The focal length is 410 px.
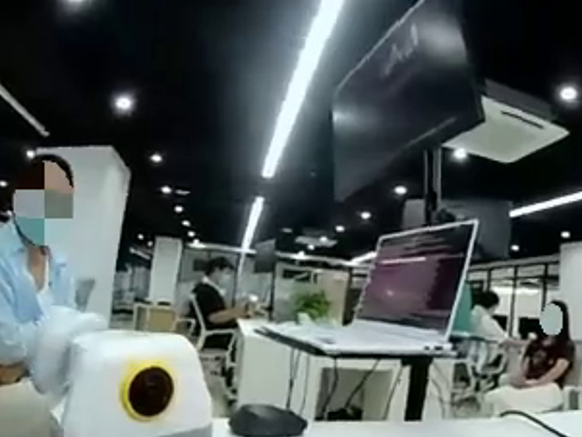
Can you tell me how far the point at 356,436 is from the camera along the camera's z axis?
44.8cm

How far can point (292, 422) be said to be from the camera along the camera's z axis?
48.6cm

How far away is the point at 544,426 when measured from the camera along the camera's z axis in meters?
0.415

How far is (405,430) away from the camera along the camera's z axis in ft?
1.509

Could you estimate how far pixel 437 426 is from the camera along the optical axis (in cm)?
46.8
